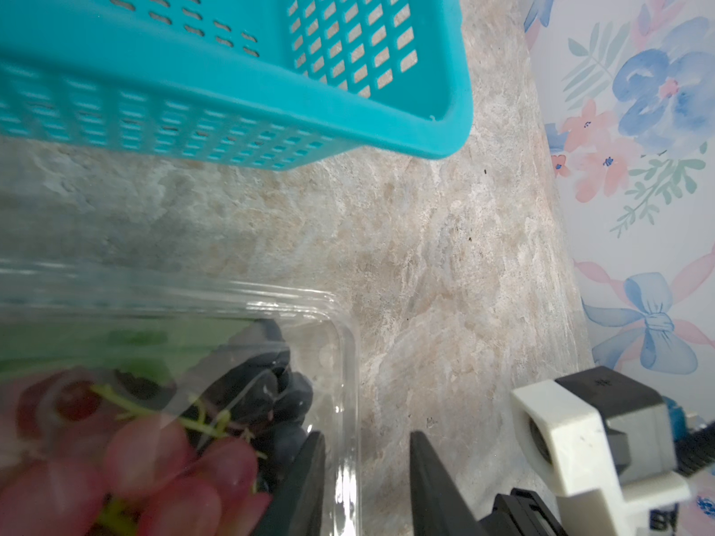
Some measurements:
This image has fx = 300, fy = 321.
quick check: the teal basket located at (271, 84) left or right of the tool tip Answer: Left
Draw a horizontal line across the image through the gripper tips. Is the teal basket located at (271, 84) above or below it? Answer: Above
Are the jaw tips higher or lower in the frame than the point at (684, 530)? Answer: Higher
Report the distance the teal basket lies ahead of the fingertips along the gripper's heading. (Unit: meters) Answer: Around 0.019 m
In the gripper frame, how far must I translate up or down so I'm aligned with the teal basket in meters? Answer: 0.093 m up
